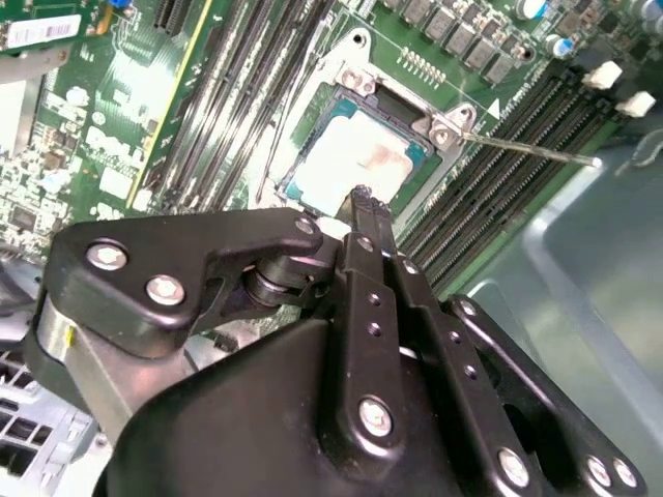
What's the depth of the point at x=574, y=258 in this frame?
~17.8 cm

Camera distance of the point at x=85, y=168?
~19.6 cm

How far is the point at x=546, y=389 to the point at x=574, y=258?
~10.1 cm

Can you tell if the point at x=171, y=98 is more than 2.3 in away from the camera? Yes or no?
Yes

